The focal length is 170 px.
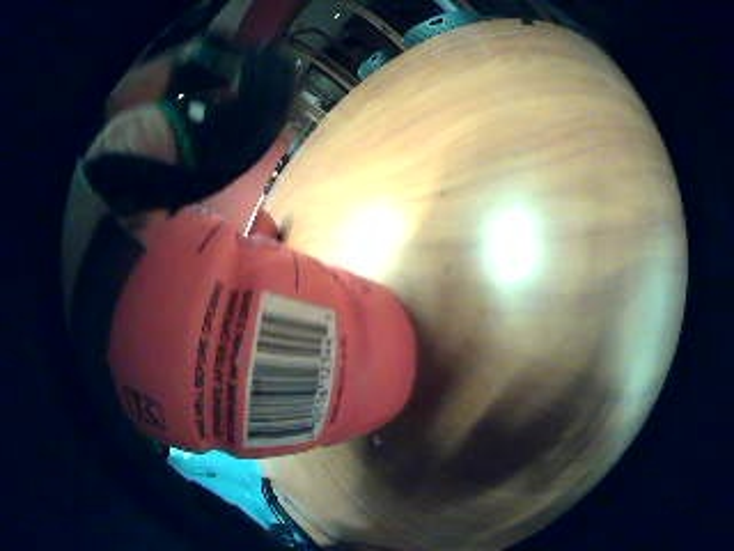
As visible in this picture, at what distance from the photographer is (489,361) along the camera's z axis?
37 millimetres

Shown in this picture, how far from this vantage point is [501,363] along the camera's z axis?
34 mm

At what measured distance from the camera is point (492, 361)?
0.118 ft

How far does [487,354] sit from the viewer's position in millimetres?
38
